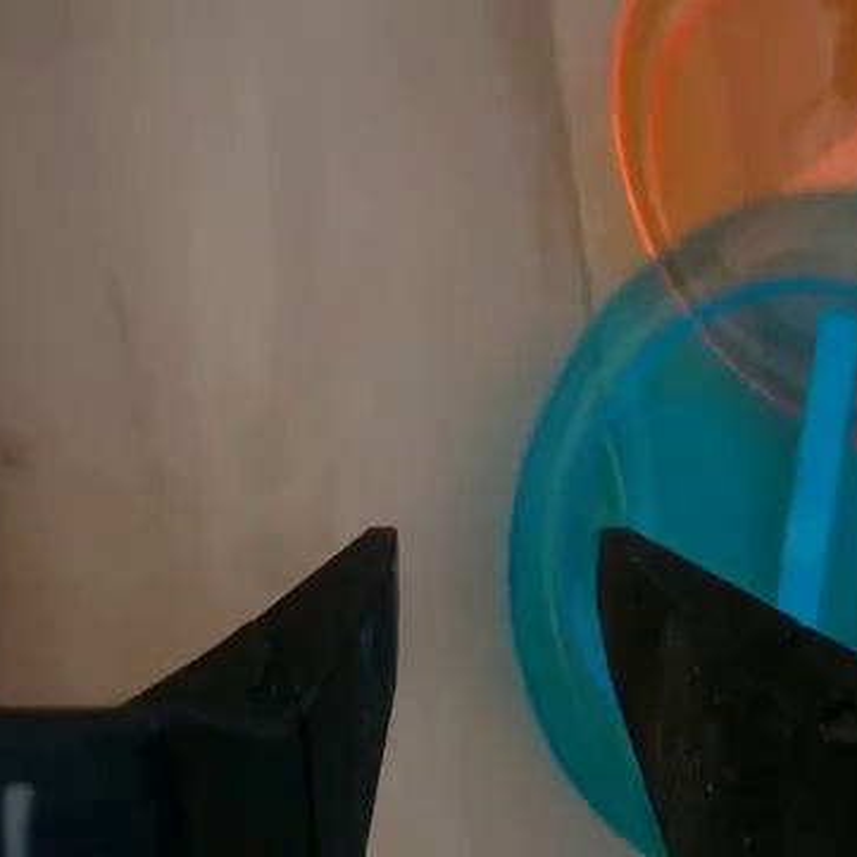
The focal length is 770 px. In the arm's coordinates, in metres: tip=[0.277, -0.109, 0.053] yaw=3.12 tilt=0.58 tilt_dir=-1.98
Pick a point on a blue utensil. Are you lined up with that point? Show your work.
Blue utensil: pixel (824, 465)
Going straight down, the gripper lands at: (415, 577)
Error right in the picture ≈ 0.103 m
Error up in the picture ≈ 0.027 m
Picture right, in the arm's axes = (cos(yaw), sin(yaw)) = (cos(3.12), sin(3.12)) = (-1.000, 0.022)
Picture up, in the arm's axes = (-sin(yaw), cos(yaw)) = (-0.022, -1.000)
Move = error right × picture right + error up × picture up = 0.103 × (-1.000, 0.022) + 0.027 × (-0.022, -1.000) = (-0.104, -0.025) m
Goal = tip + move = (0.277, -0.109) + (-0.104, -0.025) = (0.173, -0.134) m
Distance to move = √((-0.104)² + (-0.025)²) = 0.107 m
Lined up (within 0.02 m)? 0.107 ≥ 0.02, so no
